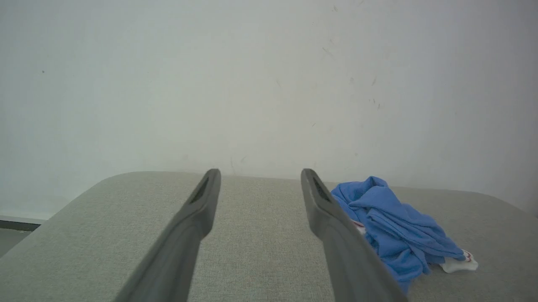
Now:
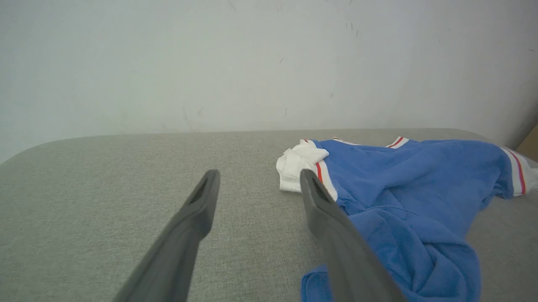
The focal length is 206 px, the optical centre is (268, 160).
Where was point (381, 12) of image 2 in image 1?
[400, 91]
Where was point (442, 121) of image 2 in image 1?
[466, 184]
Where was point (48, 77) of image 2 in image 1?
[137, 124]
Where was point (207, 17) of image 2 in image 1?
[260, 92]
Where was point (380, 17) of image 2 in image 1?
[398, 94]
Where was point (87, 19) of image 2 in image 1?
[175, 88]
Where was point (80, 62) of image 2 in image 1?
[163, 116]
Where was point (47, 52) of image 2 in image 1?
[142, 107]
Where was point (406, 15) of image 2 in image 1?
[422, 93]
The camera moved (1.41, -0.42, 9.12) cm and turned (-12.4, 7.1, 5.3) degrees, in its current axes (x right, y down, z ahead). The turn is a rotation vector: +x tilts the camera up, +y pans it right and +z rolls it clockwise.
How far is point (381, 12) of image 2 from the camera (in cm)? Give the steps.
Match in image 1: (400, 91)
Lens distortion: too large to triangulate
Depth by eye ~ 46.5 cm
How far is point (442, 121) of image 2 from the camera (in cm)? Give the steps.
Match in image 1: (466, 184)
Lens distortion: too large to triangulate
Depth by eye ~ 68.2 cm
